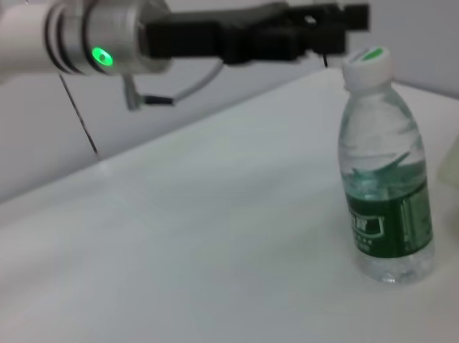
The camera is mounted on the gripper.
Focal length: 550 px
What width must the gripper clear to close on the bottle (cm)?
About 5.8cm

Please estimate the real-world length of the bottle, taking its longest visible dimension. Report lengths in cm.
About 18.1cm

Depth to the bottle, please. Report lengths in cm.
About 38.9cm

